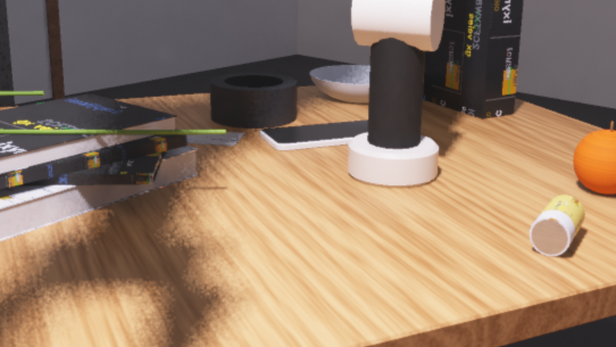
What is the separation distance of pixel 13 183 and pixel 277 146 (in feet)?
1.01

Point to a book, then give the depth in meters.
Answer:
[30, 148], 0.673 meters

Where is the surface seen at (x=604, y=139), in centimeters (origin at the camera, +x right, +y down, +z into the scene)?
(28.7, -3.3, 74.4)

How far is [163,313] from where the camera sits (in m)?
0.54

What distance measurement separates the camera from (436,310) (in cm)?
54.3

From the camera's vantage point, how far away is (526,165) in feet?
2.80

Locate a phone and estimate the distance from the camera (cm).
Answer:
[314, 134], 92.9 cm

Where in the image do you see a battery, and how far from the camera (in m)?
(557,225), 0.615 m

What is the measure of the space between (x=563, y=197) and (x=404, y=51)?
20.8cm

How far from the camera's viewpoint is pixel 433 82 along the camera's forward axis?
111.9 cm

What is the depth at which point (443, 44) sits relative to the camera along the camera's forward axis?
1086 mm

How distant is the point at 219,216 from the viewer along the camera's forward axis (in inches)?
27.75

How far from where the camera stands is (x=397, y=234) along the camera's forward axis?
667mm

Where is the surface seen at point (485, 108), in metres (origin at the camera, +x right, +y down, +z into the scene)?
(0.239, -0.087, 1.041)

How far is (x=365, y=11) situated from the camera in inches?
29.24
